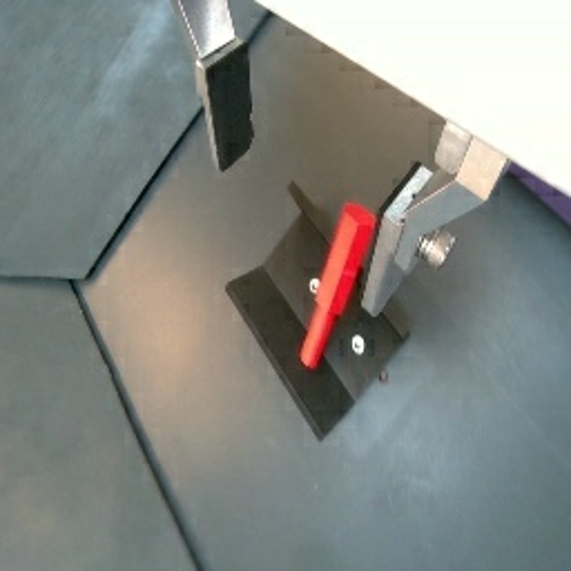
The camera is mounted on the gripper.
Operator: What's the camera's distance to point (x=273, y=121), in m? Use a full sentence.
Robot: Seen from the camera, point (x=273, y=121) lies at a depth of 0.338 m.
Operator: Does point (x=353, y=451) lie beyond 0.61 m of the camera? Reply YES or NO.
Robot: NO
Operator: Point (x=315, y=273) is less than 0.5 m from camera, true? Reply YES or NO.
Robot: YES
